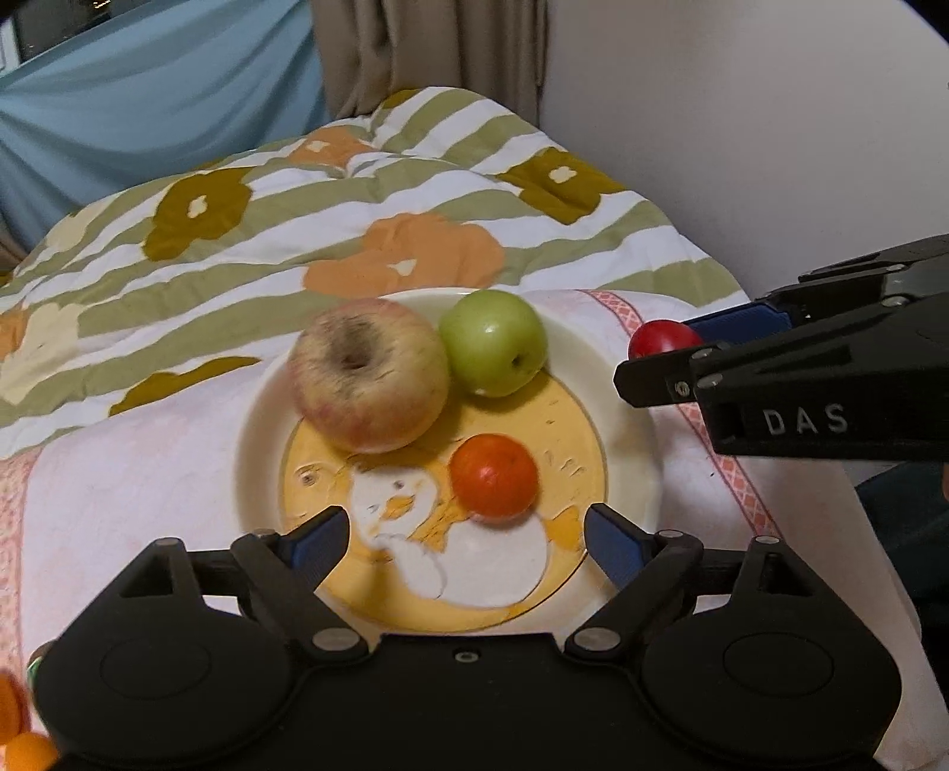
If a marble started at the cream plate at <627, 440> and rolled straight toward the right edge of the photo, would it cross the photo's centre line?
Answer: no
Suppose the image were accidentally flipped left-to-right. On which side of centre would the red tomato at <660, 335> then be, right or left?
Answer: left
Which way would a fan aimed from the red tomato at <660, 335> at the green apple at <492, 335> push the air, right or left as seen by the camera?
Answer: left
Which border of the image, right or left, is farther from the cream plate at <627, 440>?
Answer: left
